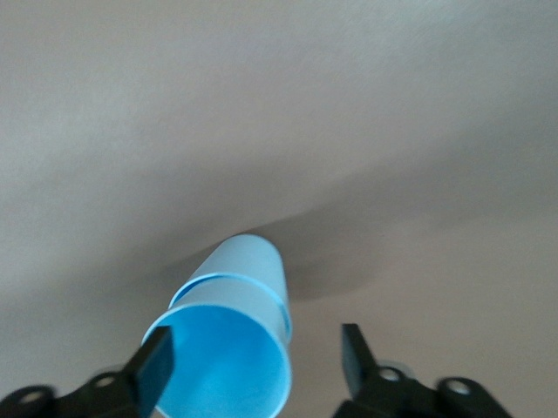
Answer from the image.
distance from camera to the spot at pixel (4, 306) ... 0.298 metres
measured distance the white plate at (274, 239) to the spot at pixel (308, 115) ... no white plate in view
